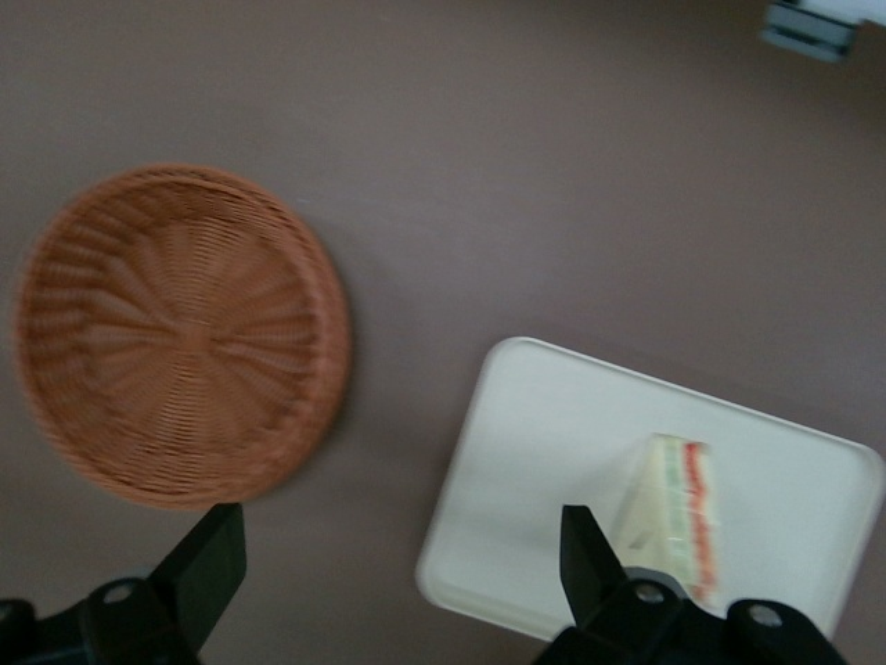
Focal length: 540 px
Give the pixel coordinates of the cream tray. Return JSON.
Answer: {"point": [554, 444]}
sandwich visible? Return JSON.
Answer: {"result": true}
